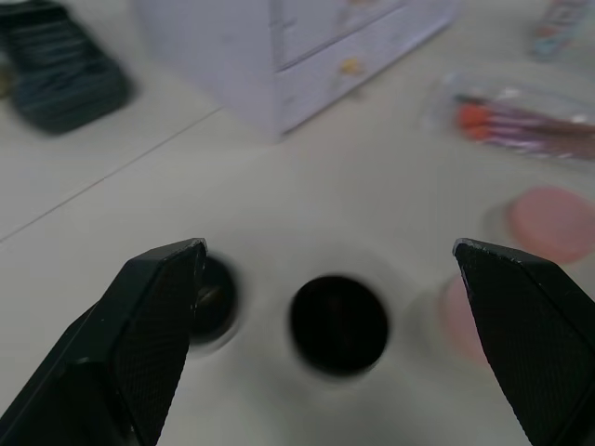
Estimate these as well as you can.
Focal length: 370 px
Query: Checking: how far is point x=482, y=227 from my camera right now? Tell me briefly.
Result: 25 cm, roughly.
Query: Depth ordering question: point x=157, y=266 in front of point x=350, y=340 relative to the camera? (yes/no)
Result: yes
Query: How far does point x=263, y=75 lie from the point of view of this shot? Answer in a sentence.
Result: It's roughly 26 cm from the lens.
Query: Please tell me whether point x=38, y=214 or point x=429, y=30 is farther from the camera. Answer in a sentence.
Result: That's point x=429, y=30.
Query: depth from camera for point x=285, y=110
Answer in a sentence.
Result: Point x=285, y=110 sits about 28 cm away.
